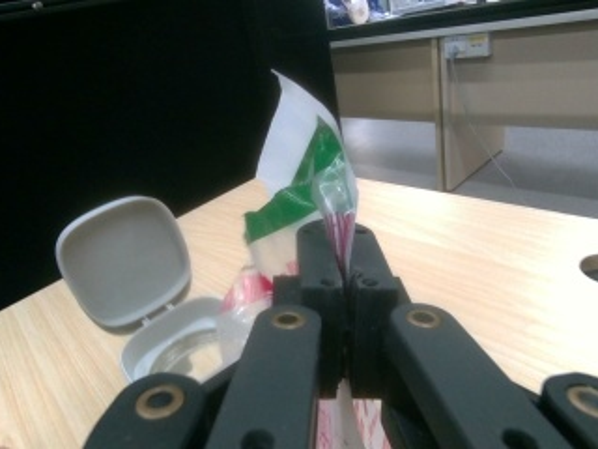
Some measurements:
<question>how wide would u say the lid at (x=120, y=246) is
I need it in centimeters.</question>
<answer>7 centimeters</answer>
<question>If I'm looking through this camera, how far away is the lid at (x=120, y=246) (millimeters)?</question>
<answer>252 millimeters</answer>
